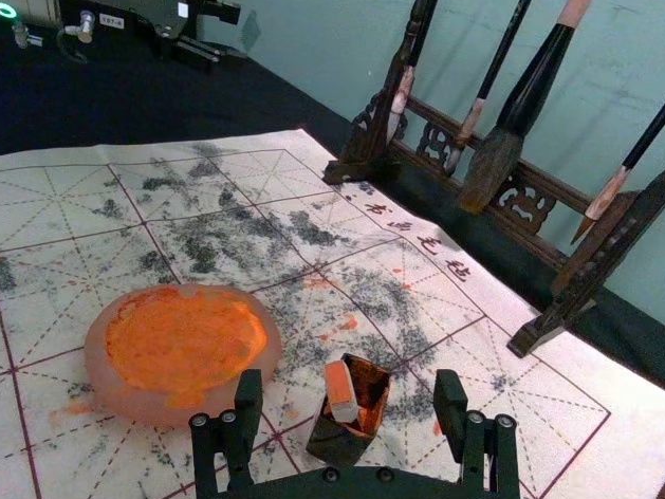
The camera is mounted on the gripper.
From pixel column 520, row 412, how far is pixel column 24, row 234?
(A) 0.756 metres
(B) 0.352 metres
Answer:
(B)
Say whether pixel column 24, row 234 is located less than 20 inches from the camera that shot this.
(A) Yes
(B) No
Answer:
(A)
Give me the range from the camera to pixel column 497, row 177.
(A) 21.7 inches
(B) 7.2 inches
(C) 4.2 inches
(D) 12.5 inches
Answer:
(D)
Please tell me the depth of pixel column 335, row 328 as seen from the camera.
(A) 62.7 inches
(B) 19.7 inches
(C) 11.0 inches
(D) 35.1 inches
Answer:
(C)
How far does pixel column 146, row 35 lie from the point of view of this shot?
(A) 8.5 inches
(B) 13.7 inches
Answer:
(B)
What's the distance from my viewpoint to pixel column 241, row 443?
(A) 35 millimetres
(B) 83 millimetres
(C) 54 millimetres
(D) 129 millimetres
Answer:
(D)
